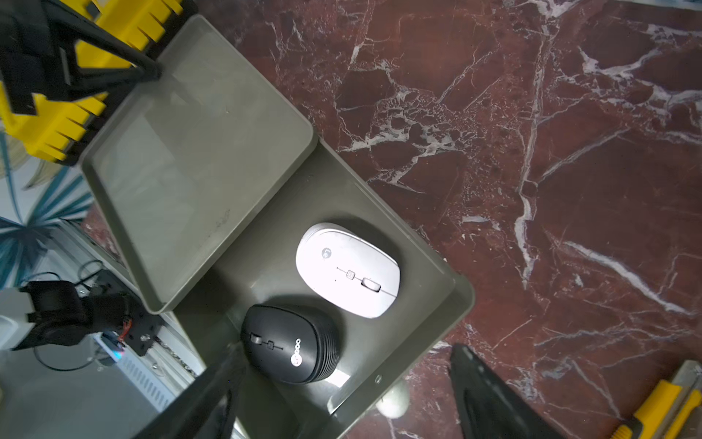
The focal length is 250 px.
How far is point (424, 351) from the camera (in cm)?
17.0
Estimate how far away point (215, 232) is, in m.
0.207
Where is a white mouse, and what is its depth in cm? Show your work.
Position in the image: (347, 270)
Edge pixels: (299, 242), (395, 299)
Apparent span = √((395 − 299)² + (299 − 242)²) = 112 px
True span ≈ 9.5 cm
Distance from the camera = focal length × true span ÷ apparent span = 250 × 9.5 ÷ 112 = 21.2 cm
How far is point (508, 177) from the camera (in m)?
0.343
